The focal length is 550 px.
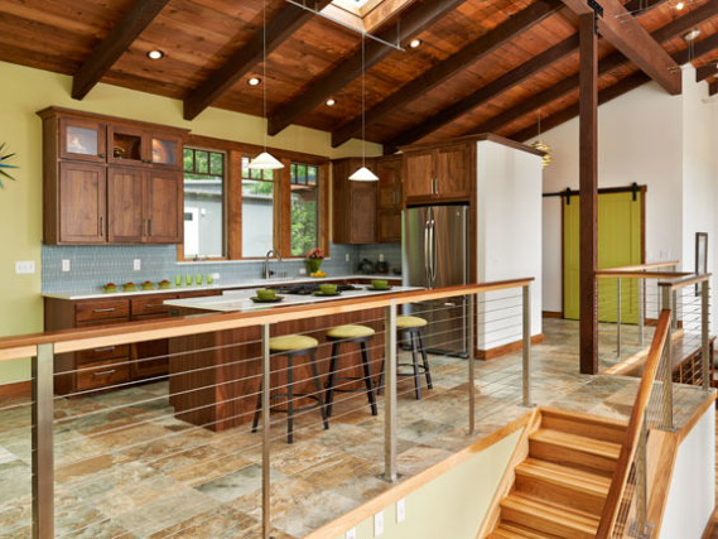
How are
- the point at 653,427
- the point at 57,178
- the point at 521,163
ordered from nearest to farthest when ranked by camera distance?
the point at 653,427
the point at 57,178
the point at 521,163

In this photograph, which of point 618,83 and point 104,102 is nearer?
point 104,102

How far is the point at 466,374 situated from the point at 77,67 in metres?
4.66

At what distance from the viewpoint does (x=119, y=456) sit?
11.0ft

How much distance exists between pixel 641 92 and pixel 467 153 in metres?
4.21

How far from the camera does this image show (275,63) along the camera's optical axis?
594cm

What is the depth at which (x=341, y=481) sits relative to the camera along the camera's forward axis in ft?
9.47

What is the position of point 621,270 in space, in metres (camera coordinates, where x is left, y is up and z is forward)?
(-2.43, -0.01, 5.15)

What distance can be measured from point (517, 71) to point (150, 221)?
494 centimetres

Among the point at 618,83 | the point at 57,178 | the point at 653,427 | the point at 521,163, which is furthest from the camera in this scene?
the point at 618,83

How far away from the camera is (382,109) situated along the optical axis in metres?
7.31

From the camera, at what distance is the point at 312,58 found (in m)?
6.05

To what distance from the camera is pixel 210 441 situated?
3543 millimetres

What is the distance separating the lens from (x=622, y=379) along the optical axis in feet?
16.3

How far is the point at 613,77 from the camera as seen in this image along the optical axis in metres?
8.34

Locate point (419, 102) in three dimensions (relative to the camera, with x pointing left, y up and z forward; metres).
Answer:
(-0.82, 2.27, 7.55)

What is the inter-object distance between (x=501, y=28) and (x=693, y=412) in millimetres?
4264

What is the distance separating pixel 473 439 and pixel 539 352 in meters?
3.05

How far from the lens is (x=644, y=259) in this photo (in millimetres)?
8598

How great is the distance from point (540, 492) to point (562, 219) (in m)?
6.39

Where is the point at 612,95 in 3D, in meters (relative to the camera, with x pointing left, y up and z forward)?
(-3.93, 2.70, 8.63)

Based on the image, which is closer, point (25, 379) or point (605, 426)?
point (605, 426)

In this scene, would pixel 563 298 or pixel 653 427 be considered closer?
pixel 653 427
